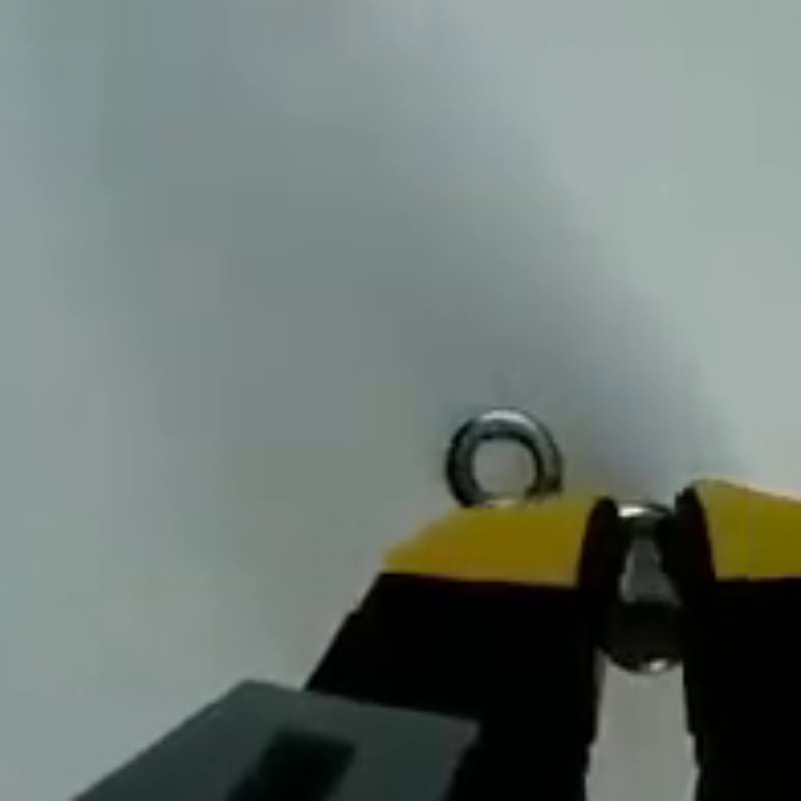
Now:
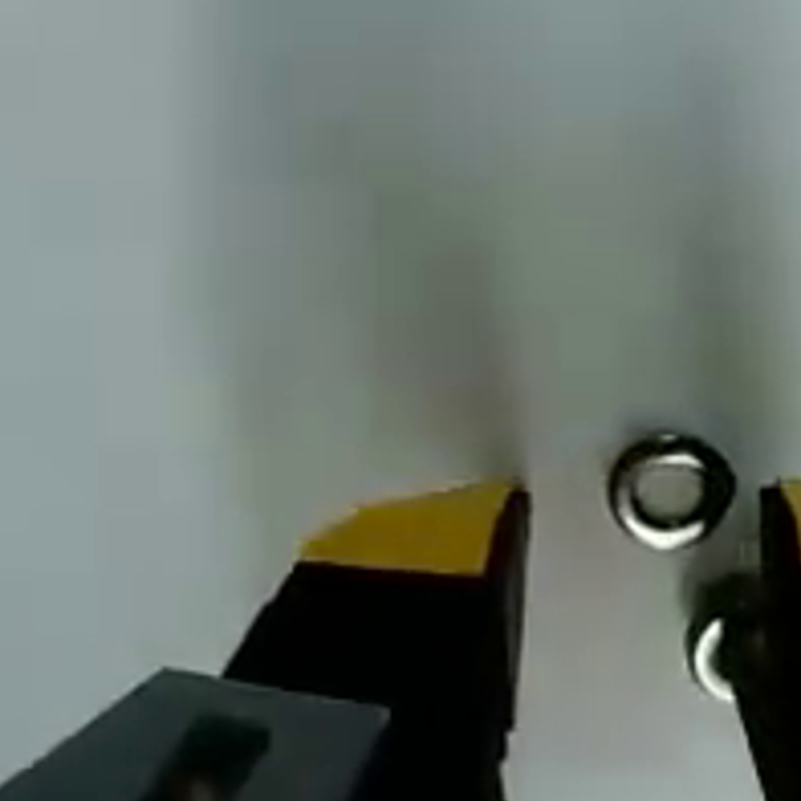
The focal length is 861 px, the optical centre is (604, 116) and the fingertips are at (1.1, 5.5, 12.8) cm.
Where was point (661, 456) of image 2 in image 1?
[486, 443]
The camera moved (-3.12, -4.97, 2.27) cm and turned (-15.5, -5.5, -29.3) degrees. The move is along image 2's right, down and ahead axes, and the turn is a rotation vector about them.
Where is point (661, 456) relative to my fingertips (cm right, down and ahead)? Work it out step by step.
Match in image 1: (486, 443)
Lens distortion: large, but it mostly cancels out here
Without the rotation = (486, 443) rotated by (15.5, 5.5, 29.3) degrees = (491, 131)
Parallax in y = 131 - 456 = -325 px
Pixels from centre = 131 - 116 = 15 px
Depth = (focal length * move down - pixels from centre * move ahead) / parallax = (861 * (-4.97) - 15 * 2.27) / (-325) = (-4279.17 - 34.05) / (-325) = -4313.22 / (-325) = 13.3 cm
Right of the camera ~ 0.9 cm
Down from the camera ~ 5.6 cm
Offset = (right, down, depth) - fingertips = (0.9, 5.6, 13.3) - (1.1, 5.5, 12.8) = (-0.2, 0.1, 0.5) cm
Would closing now pinch that exact spot? maybe
